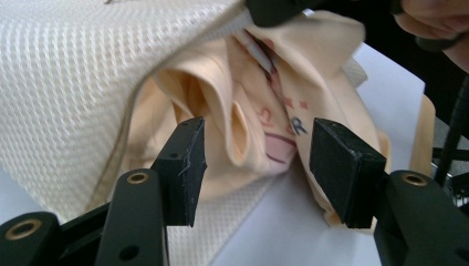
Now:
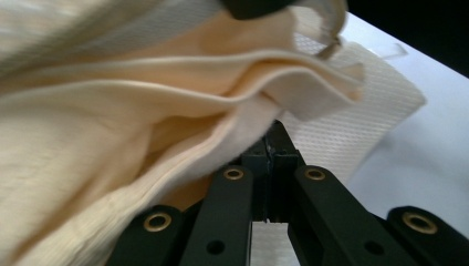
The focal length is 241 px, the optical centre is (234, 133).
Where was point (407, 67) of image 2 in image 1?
[358, 57]
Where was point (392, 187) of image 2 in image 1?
hidden
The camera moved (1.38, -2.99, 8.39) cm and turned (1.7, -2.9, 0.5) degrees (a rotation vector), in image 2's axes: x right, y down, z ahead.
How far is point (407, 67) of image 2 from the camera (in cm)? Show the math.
Match in image 1: (358, 57)
Lens distortion: small
Corrected for the turn = (358, 57) rotated by (-1.7, 2.9, -0.5) degrees = (372, 62)
Parallax in x = 372 - 407 = -35 px
Pixels from centre = 372 - 234 = 138 px
Depth = (focal length * move right - pixels from centre * move ahead) / parallax = (241 * 1.38 - 138 * 8.39) / (-35) = (332.58 - 1157.82) / (-35) = -825.24 / (-35) = 23.6 cm
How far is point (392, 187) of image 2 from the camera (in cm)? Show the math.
Match in image 1: hidden, so can't triangulate
Estimated depth: about 15.6 cm
